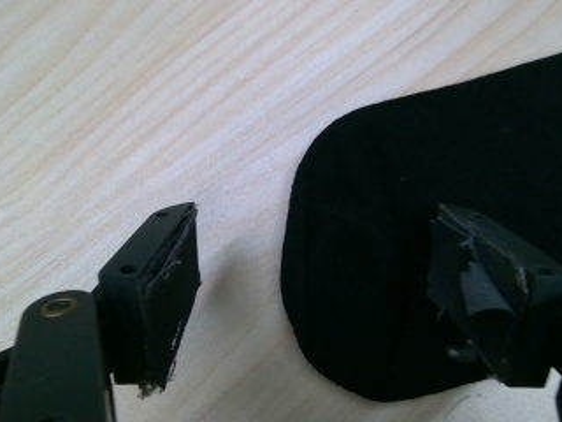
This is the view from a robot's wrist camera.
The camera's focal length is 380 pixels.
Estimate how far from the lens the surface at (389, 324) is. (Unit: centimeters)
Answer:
About 9.0 centimeters
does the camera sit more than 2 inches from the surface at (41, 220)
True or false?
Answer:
True
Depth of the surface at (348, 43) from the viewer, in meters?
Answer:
About 0.135 meters
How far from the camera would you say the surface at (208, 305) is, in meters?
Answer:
About 0.114 meters
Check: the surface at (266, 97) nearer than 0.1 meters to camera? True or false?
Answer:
False
